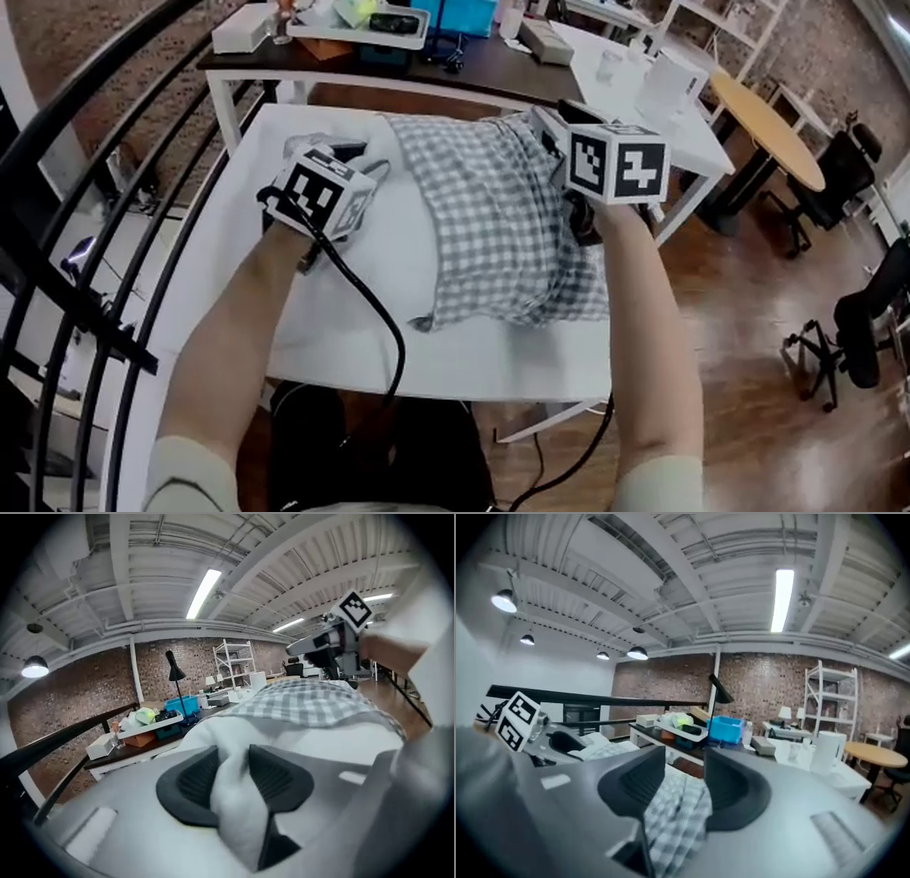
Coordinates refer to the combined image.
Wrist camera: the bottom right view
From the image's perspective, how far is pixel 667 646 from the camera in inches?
144.77

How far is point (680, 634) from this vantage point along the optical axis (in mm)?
3270

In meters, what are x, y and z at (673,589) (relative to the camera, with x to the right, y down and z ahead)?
(-0.164, -1.944, 1.593)

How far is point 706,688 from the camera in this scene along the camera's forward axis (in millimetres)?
2987

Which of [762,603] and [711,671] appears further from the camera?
[711,671]

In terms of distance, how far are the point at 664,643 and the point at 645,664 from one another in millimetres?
1354

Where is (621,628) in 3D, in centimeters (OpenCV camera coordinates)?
(-203.1, -224.4, 316.3)

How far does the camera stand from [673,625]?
2.841 m

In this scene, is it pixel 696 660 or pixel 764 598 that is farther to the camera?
pixel 696 660

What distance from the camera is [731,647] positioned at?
2.658m

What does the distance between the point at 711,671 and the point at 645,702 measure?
221.5 centimetres

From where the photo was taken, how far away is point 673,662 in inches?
143.88

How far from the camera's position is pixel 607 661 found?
5.234 m

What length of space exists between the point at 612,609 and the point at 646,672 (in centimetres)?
261.7

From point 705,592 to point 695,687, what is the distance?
2.248 metres

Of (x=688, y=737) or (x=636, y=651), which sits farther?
(x=636, y=651)

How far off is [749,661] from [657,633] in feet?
9.055

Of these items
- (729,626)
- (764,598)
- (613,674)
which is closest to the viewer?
(764,598)

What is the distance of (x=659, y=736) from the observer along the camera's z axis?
33.33 inches

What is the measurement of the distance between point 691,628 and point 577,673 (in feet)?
17.622

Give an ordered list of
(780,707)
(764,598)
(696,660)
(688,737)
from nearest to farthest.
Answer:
(688,737) → (764,598) → (780,707) → (696,660)

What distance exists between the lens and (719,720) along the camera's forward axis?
1287 millimetres

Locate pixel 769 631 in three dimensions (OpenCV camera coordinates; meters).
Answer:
(1.761, -1.287, 1.784)
